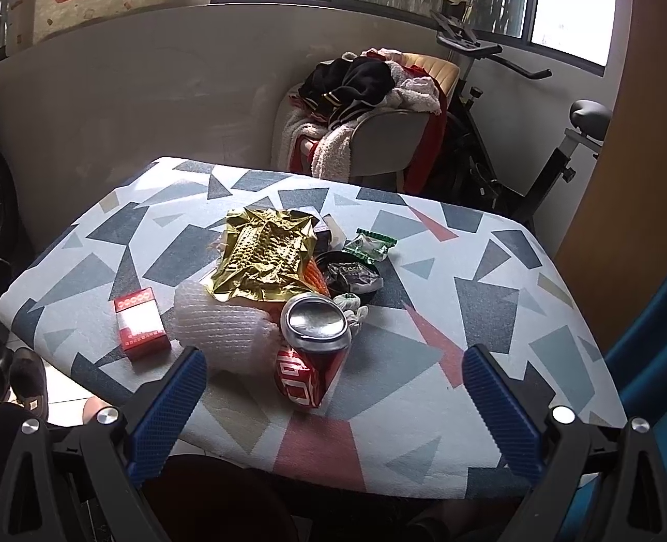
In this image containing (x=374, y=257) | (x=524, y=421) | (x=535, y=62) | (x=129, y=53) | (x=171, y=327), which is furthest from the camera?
(x=535, y=62)

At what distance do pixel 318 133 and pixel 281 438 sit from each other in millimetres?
1030

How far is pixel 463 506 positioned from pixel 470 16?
225.9 cm

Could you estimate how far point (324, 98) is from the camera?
0.987 m

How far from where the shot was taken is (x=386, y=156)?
1.022 m

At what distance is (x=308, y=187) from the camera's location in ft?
2.187

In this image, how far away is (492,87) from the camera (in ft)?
3.958

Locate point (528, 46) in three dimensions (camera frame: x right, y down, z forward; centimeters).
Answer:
(96.0, -109.7, 105.0)

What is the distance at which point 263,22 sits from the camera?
0.981m

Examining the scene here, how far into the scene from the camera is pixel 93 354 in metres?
0.295

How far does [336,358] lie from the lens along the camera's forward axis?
243 mm

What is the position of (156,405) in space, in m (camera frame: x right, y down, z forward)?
(-0.051, 0.039, 0.075)

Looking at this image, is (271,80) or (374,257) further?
(271,80)

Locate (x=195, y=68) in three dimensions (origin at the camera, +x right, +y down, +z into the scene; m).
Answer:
(-0.559, -0.807, 1.000)

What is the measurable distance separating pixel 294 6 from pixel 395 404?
4.667 ft

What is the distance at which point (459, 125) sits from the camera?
1.138m

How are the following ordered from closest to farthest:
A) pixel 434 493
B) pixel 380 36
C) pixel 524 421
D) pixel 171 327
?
pixel 524 421 < pixel 434 493 < pixel 171 327 < pixel 380 36

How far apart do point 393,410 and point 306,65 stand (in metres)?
1.375

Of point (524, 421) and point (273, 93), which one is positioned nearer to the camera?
point (524, 421)

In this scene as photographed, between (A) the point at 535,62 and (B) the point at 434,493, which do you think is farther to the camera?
(A) the point at 535,62

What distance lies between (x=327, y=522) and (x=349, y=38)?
171.6 cm

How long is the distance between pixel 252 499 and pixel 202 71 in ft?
4.519

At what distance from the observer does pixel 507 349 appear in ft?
1.196
